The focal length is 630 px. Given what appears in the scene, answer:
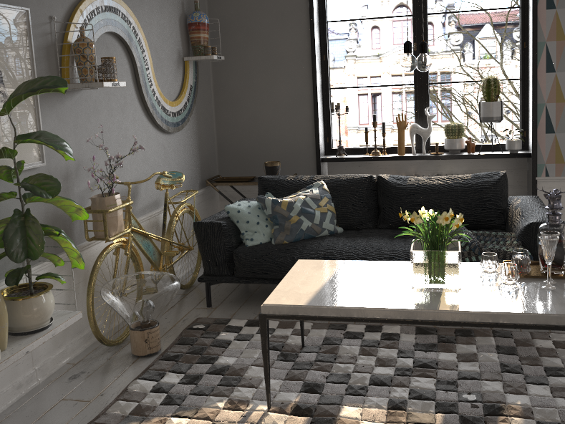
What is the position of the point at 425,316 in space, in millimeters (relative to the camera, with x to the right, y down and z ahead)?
(582, 422, 2599)

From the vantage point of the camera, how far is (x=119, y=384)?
324cm

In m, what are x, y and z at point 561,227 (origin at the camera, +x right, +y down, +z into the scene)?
(1.28, 0.07, 2.90)

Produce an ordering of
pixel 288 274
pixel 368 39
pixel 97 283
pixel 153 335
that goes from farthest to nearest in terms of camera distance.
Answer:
pixel 368 39 > pixel 97 283 > pixel 153 335 > pixel 288 274

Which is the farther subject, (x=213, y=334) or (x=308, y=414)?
(x=213, y=334)

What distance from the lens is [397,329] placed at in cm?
367

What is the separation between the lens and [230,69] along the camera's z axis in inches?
221

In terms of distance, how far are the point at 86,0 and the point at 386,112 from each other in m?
33.1

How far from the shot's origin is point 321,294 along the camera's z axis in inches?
113

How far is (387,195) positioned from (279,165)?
125 centimetres

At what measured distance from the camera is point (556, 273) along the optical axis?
2.94 m

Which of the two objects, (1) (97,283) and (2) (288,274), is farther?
(1) (97,283)

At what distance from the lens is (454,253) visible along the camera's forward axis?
9.14 ft

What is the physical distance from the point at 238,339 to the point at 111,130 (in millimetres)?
1530

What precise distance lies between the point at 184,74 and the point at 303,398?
306 cm

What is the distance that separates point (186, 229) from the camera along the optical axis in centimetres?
517

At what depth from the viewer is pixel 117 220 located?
11.8ft

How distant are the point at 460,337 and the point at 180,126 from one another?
8.71 feet

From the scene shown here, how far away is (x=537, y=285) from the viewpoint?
2813 millimetres

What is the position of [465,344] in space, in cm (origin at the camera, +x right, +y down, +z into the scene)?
(98, 71, 345)

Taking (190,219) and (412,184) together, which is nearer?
(412,184)

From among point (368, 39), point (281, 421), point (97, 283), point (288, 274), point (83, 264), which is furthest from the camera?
point (368, 39)

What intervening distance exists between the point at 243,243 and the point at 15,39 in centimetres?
194
